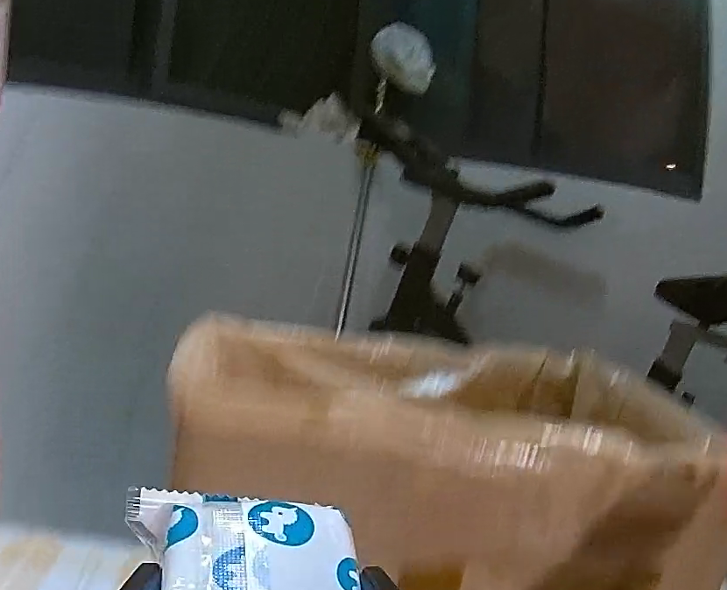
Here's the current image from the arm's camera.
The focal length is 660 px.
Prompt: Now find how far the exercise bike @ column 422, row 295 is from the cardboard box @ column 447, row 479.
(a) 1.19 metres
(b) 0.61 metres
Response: a

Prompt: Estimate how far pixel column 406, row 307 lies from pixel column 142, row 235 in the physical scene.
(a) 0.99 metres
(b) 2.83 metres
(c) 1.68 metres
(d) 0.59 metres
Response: d

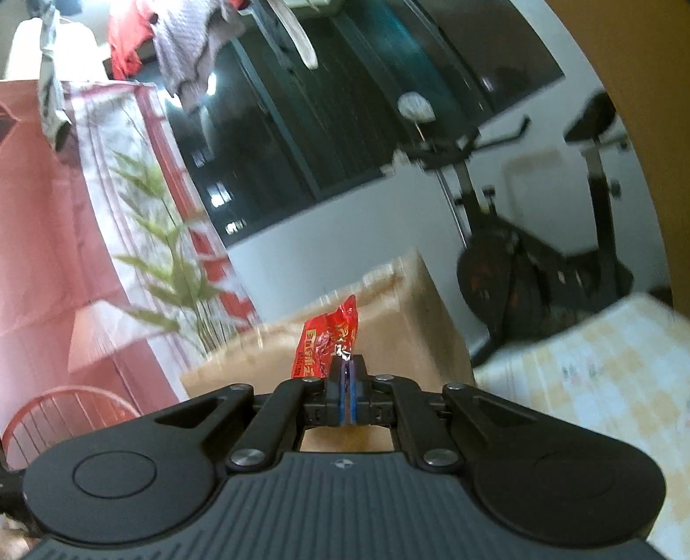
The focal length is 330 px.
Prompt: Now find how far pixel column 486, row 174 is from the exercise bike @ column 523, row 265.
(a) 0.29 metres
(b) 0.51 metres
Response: b

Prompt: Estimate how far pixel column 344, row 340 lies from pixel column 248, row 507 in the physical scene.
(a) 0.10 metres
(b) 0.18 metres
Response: a

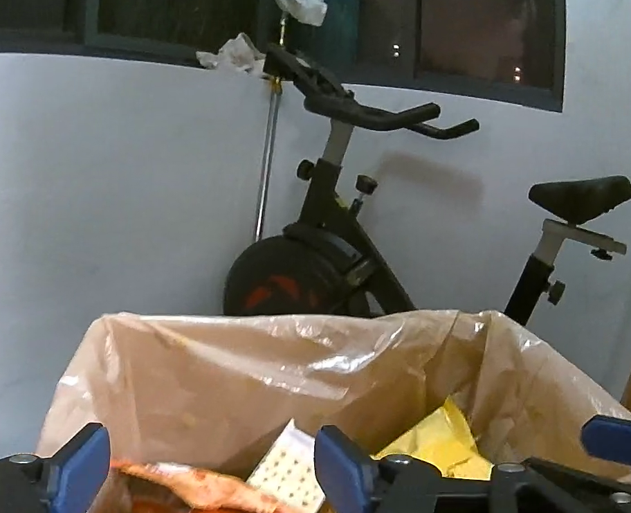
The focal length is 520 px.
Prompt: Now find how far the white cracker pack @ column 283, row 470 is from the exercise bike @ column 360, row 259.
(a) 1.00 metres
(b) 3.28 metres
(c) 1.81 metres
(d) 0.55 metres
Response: a

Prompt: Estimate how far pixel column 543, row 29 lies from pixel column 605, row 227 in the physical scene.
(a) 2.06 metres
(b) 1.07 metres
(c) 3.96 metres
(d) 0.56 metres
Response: d

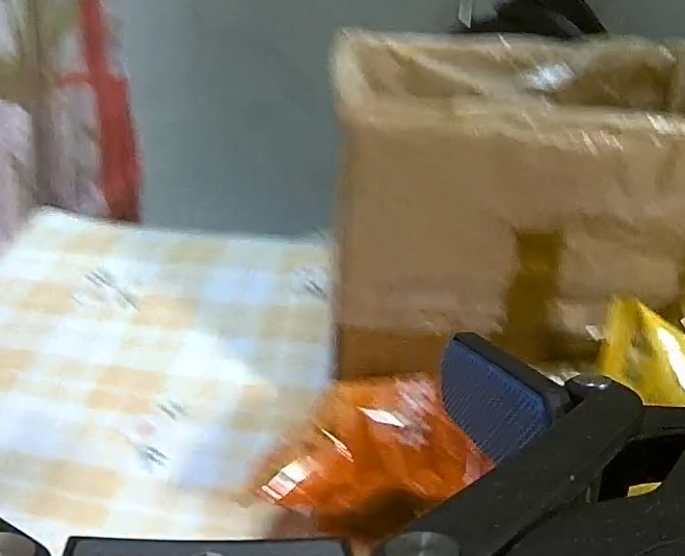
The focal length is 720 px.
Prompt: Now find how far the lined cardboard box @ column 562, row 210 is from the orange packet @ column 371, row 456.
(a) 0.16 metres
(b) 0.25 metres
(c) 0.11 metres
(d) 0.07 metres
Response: a

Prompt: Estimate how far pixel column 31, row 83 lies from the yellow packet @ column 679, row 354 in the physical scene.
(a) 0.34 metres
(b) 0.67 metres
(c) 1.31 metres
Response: b

